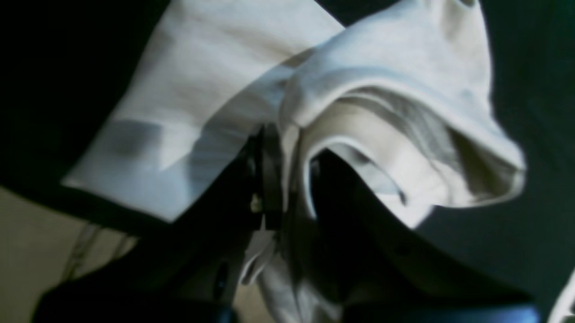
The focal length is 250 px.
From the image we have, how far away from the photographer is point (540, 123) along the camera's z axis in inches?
10.85

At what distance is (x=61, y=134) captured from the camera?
0.481 feet

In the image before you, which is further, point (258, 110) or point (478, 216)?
point (478, 216)

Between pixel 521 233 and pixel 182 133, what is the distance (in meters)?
0.41

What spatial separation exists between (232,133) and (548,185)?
39.0 cm

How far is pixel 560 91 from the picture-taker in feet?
0.90

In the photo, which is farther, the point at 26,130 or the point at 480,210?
the point at 480,210

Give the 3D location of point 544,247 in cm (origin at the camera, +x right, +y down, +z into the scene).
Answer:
(34.8, 11.7, 32.9)

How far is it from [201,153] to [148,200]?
46 mm

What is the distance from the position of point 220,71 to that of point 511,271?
1.397 feet

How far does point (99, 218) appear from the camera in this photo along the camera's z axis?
6.37 inches

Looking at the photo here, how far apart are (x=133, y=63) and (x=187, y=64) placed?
0.03 meters

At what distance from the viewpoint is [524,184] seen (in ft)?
0.95

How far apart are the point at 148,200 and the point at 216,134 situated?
0.06 metres

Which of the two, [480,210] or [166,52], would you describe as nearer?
[166,52]

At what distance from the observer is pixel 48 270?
0.530 feet

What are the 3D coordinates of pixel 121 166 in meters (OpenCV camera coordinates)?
(-0.103, 0.003, 0.150)

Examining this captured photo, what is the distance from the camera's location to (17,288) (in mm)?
159

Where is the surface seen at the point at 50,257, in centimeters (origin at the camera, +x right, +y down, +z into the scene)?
(-15.8, 6.4, 16.0)

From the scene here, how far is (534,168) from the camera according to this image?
0.29 m

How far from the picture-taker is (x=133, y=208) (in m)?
0.16
